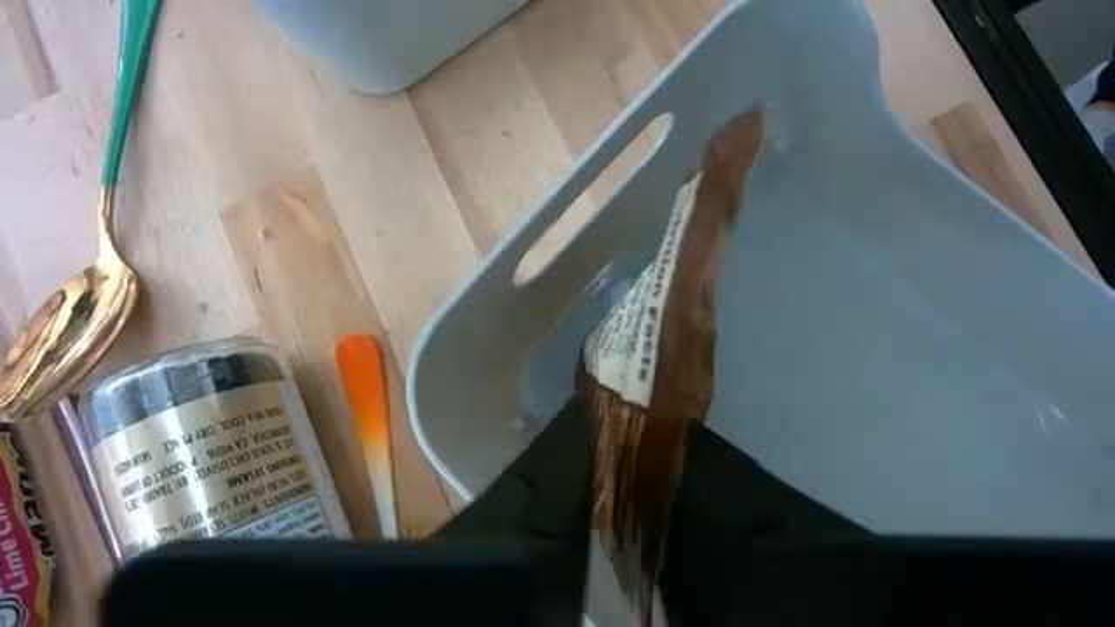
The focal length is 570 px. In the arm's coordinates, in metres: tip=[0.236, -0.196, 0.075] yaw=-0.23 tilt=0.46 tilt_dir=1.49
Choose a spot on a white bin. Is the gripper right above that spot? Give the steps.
White bin: at (871, 331)
Spot straight below the gripper: (612, 401)
Gap right in the image ≈ 0.087 m
Gap up in the image ≈ 0.022 m
Image right, in the arm's axes = (cos(yaw), sin(yaw)) = (cos(-0.23), sin(-0.23)) = (0.974, -0.228)
Image up, in the arm's axes = (-sin(yaw), cos(yaw)) = (0.228, 0.974)
Move = gap right × image right + gap up × image up = 0.087 × (0.974, -0.228) + 0.022 × (0.228, 0.974) = (0.090, 0.002) m
Target = tip + move = (0.236, -0.196) + (0.090, 0.002) = (0.326, -0.194) m
Length of the move = √(0.090² + 0.002²) = 0.090 m
Lined up (within 0.02 m)? 0.090 ≥ 0.02, so no
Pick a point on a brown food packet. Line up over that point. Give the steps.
Brown food packet: at (671, 331)
Spot straight below the gripper: (612, 401)
Gap right in the image ≈ 0.009 m
Gap up in the image ≈ 0.013 m
Image right, in the arm's axes = (cos(yaw), sin(yaw)) = (cos(-0.23), sin(-0.23)) = (0.974, -0.228)
Image up, in the arm's axes = (-sin(yaw), cos(yaw)) = (0.228, 0.974)
Move = gap right × image right + gap up × image up = 0.009 × (0.974, -0.228) + 0.013 × (0.228, 0.974) = (0.012, 0.011) m
Target = tip + move = (0.236, -0.196) + (0.012, 0.011) = (0.248, -0.185) m
Length of the move = √(0.012² + 0.011²) = 0.016 m
Already lined up (within 0.02 m)? 0.016 < 0.02, so yes
